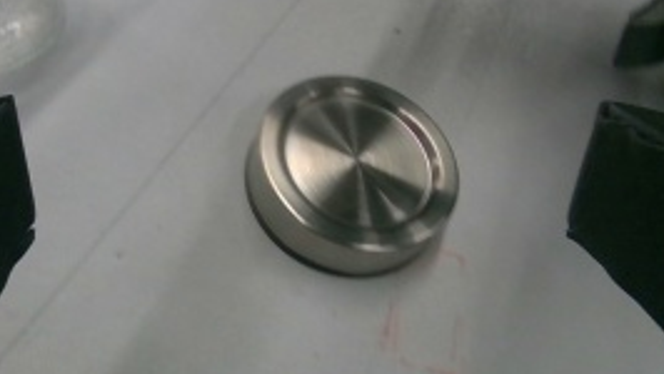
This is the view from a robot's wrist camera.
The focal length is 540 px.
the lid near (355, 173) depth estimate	18 centimetres
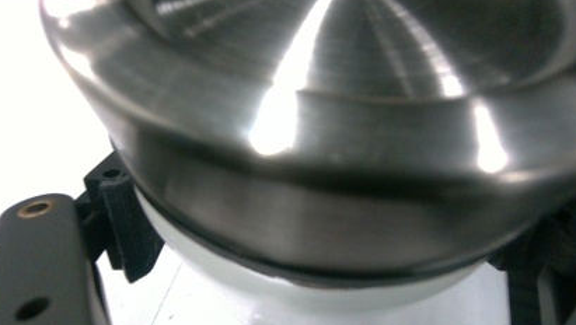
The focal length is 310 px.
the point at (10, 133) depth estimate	23 centimetres
